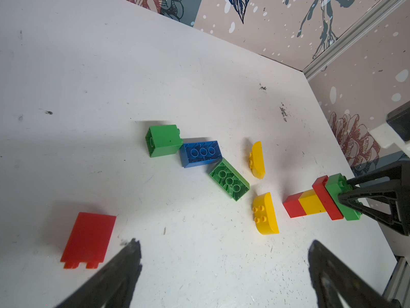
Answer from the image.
Input: Is the loose red brick located at (88, 237) leftward or rightward of the gripper?
Output: Left
Input: Is the blue brick located at (200, 152) leftward or rightward of the gripper?
Output: Left
Input: Is the square green block located at (163, 139) leftward or rightward of the gripper?
Output: Left
Input: Quick one: fingertip distance to the long green brick located at (228, 179)?
Output: Approx. 192 millimetres
Input: If the gripper moves 62 millimetres in the direction it points, is it still short of the square green block located at (163, 139), or not? Write 1 for yes and 0 for no.
Output: 1
